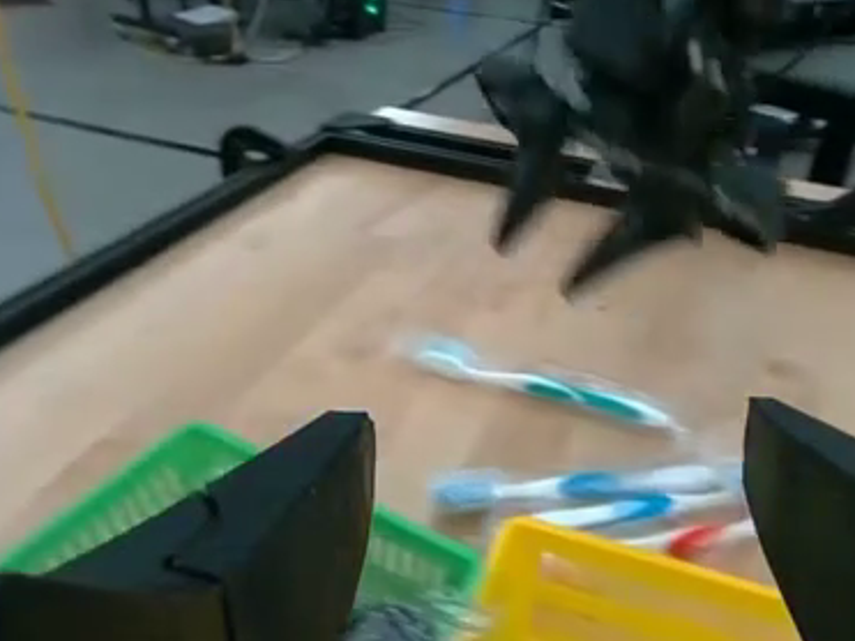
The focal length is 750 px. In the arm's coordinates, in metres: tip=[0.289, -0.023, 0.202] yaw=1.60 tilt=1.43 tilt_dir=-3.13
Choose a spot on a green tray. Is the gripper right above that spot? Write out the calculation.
Green tray: pixel (164, 480)
Spot straight below the gripper: below the picture
Error right in the picture ≈ -0.131 m
Error up in the picture ≈ 0.153 m
Picture right, in the arm's axes = (cos(yaw), sin(yaw)) = (cos(1.60), sin(1.60)) = (-0.029, 1.000)
Picture up, in the arm's axes = (-sin(yaw), cos(yaw)) = (-1.000, -0.029)
Move = error right · picture right + error up · picture up = -0.131 · (-0.029, 1.000) + 0.153 · (-1.000, -0.029) = (-0.149, -0.135) m
Target = tip + move = (0.289, -0.023) + (-0.149, -0.135) = (0.140, -0.158) m
Length of the move = √((-0.149)² + (-0.135)²) = 0.201 m
Lined up (within 0.02 m)? 0.201 ≥ 0.02, so no
